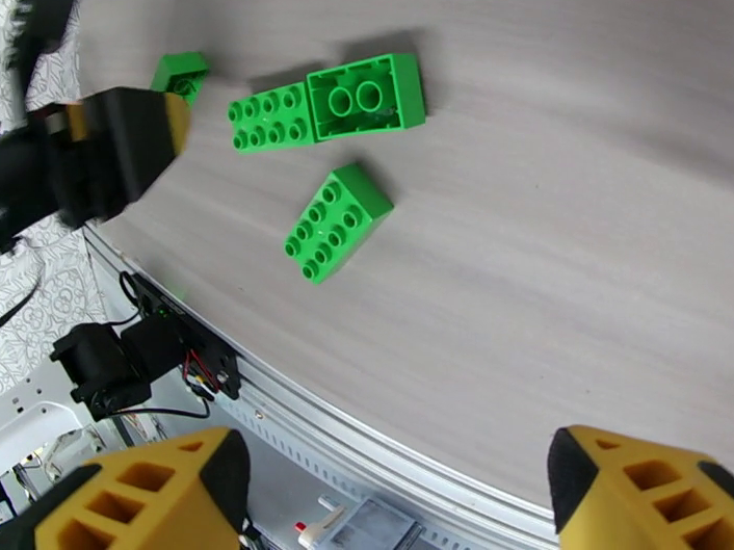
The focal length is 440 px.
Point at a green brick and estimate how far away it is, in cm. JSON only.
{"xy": [349, 206], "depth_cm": 20.7}
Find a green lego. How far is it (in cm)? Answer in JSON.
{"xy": [271, 121], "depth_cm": 21.5}
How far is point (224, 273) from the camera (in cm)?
32.8
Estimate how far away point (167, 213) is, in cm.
35.1
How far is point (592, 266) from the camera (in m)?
0.174
